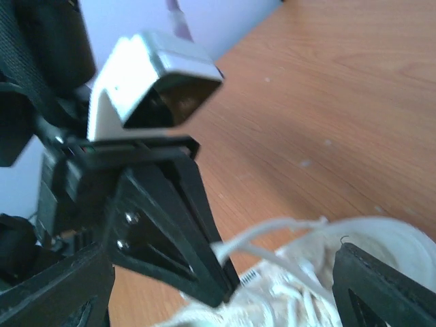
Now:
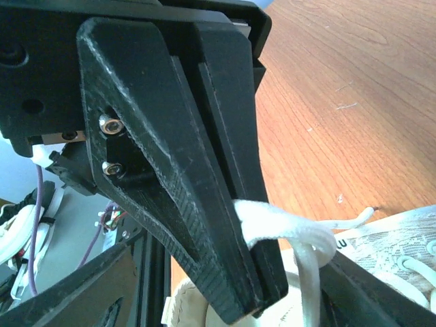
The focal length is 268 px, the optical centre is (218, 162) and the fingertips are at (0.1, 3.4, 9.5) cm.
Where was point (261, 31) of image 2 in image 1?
[196, 153]
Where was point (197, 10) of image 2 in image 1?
[165, 147]
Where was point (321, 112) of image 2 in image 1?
[227, 182]
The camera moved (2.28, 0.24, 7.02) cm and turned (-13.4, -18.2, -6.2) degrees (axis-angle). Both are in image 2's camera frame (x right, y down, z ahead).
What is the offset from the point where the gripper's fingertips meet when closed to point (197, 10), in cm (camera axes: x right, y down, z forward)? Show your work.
Match in image 1: (165, 147)
Lens distortion: small
Corrected for the turn = (165, 147) rotated by (13.4, 18.2, 6.2) degrees = (256, 81)
Parallax in y = 81 - 10 = 71 px
Pixels from centre = 81 - 162 = -81 px
Depth = (focal length * move down - pixels from centre * move ahead) / parallax = (268 * 0.24 - (-81) * 7.02) / 71 = (64.32 - (-568.62)) / 71 = 632.94 / 71 = 8.9 cm
Right of the camera = (x - centre x) * depth / focal length = (197 - 218) * 8.9 / 268 = -0.7 cm
Down from the camera = (y - centre y) * depth / focal length = (10 - 162) * 8.9 / 268 = -5.0 cm
Offset = (right, down, depth) - fingertips = (-0.7, -5.0, 8.9) - (0.1, 3.4, 9.5) = (-0.8, -8.4, -0.6) cm
Would the fingertips close on that exact spot? no
